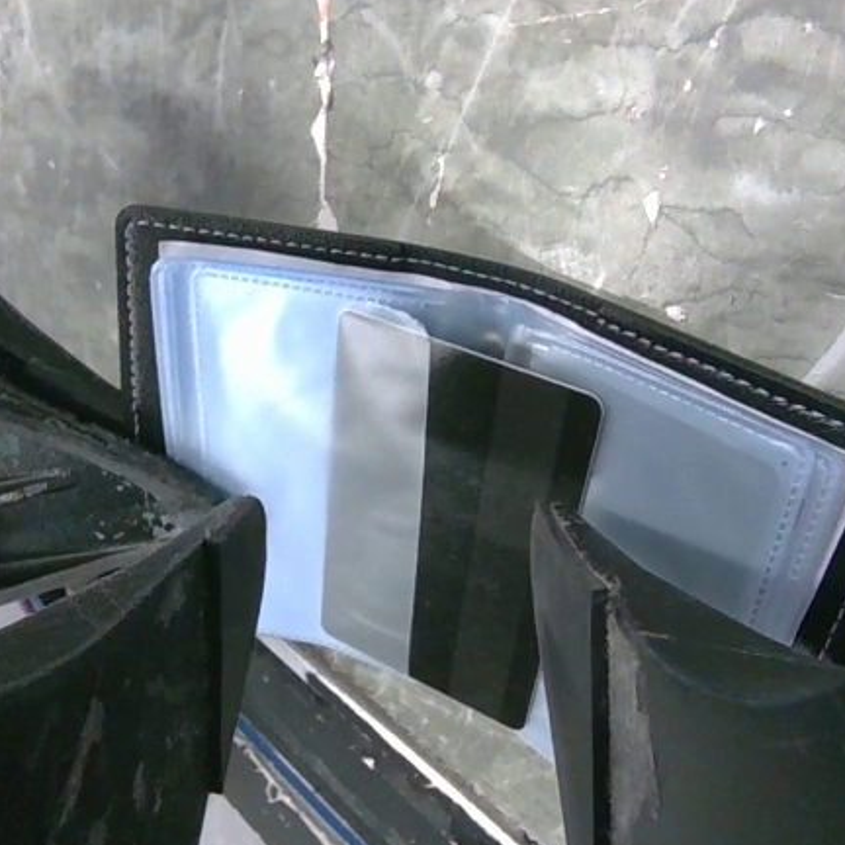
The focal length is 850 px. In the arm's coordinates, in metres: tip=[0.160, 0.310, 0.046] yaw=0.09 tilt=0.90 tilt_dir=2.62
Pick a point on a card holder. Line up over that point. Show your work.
Card holder: at (757, 488)
Spot straight below the gripper: (482, 482)
Error right in the picture ≈ 0.050 m
Error up in the picture ≈ 0.015 m
Picture right, in the arm's axes = (cos(yaw), sin(yaw)) = (cos(0.09), sin(0.09)) = (0.996, 0.090)
Picture up, in the arm's axes = (-sin(yaw), cos(yaw)) = (-0.090, 0.996)
Move = error right · picture right + error up · picture up = 0.050 · (0.996, 0.090) + 0.015 · (-0.090, 0.996) = (0.048, 0.019) m
Goal = tip + move = (0.160, 0.310) + (0.048, 0.019) = (0.208, 0.329) m
Distance to move = √(0.048² + 0.019²) = 0.052 m
Lined up before moving (within 0.02 m)? 0.052 ≥ 0.02, so no
